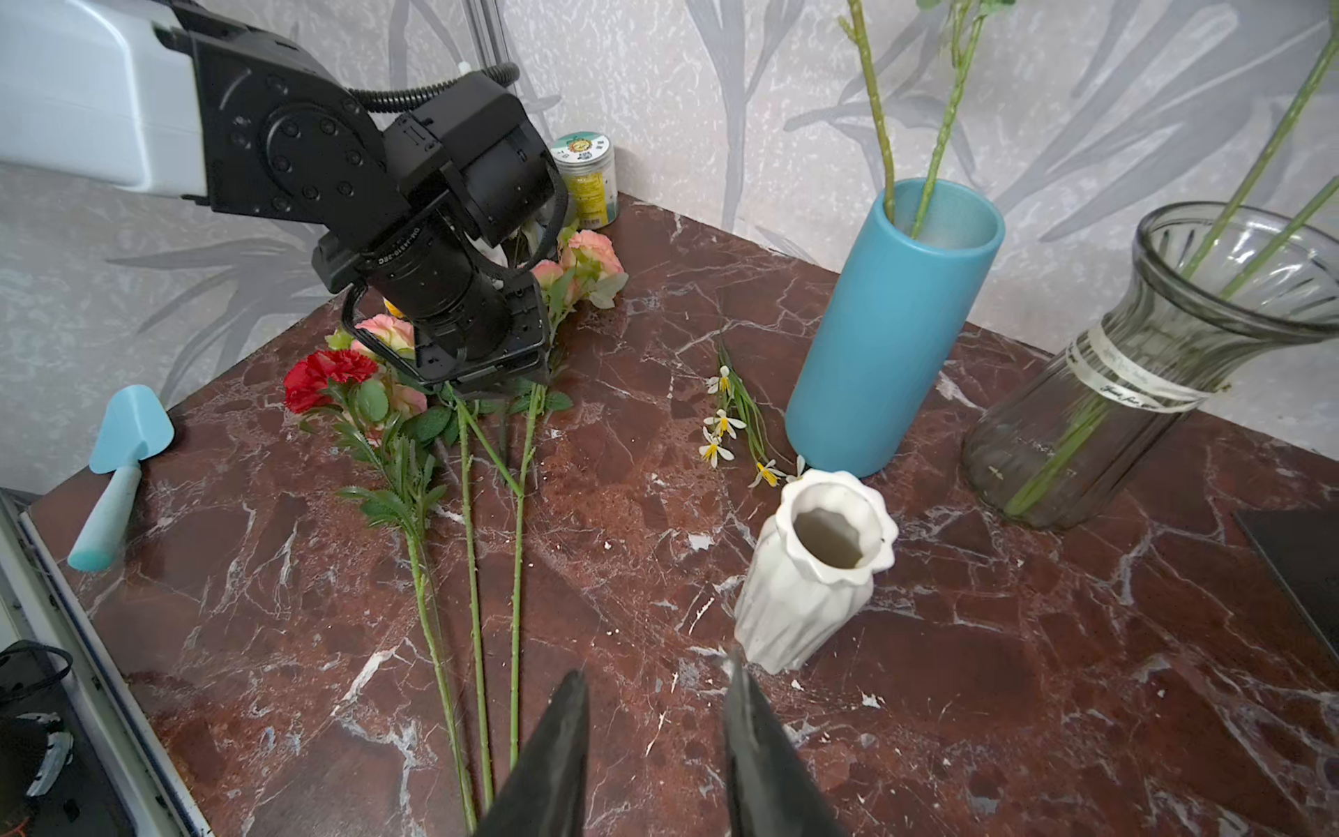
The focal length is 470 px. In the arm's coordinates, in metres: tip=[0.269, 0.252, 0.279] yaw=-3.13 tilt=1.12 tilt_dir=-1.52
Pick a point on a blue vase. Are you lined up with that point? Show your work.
Blue vase: pixel (909, 286)
Where the gripper would land, going straight down: (684, 774)
Offset right in the image ≈ 0.139 m
Offset up in the image ≈ 0.208 m
Image right, in the arm's axes = (cos(yaw), sin(yaw)) = (cos(-3.13), sin(-3.13)) = (-1.000, -0.012)
Image up, in the arm's axes = (-sin(yaw), cos(yaw)) = (0.012, -1.000)
Move = offset right · image right + offset up · image up = 0.139 · (-1.000, -0.012) + 0.208 · (0.012, -1.000) = (-0.137, -0.210) m
Goal = tip + move = (0.269, 0.252) + (-0.137, -0.210) = (0.132, 0.042) m
Length of the move = √((-0.137)² + (-0.210)²) = 0.251 m
Lined up (within 0.02 m)? 0.251 ≥ 0.02, so no
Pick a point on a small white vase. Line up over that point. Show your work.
Small white vase: pixel (811, 579)
Where the gripper would land, going straight down: (684, 774)
Offset right in the image ≈ 0.063 m
Offset up in the image ≈ 0.060 m
Image right, in the arm's axes = (cos(yaw), sin(yaw)) = (cos(-3.13), sin(-3.13)) = (-1.000, -0.012)
Image up, in the arm's axes = (-sin(yaw), cos(yaw)) = (0.012, -1.000)
Move = offset right · image right + offset up · image up = 0.063 · (-1.000, -0.012) + 0.060 · (0.012, -1.000) = (-0.062, -0.061) m
Goal = tip + move = (0.269, 0.252) + (-0.062, -0.061) = (0.207, 0.191) m
Length of the move = √((-0.062)² + (-0.061)²) = 0.087 m
Lined up before the move (within 0.02 m)? 0.087 ≥ 0.02, so no
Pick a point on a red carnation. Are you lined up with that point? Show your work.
Red carnation: pixel (341, 367)
Where the gripper would land, going straight down: (684, 774)
Offset right in the image ≈ -0.285 m
Offset up in the image ≈ 0.261 m
Image right, in the arm's axes = (cos(yaw), sin(yaw)) = (cos(-3.13), sin(-3.13)) = (-1.000, -0.012)
Image up, in the arm's axes = (-sin(yaw), cos(yaw)) = (0.012, -1.000)
Move = offset right · image right + offset up · image up = -0.285 · (-1.000, -0.012) + 0.261 · (0.012, -1.000) = (0.288, -0.258) m
Goal = tip + move = (0.269, 0.252) + (0.288, -0.258) = (0.557, -0.006) m
Length of the move = √(0.288² + (-0.258)²) = 0.387 m
Lined up (within 0.02 m)? 0.387 ≥ 0.02, so no
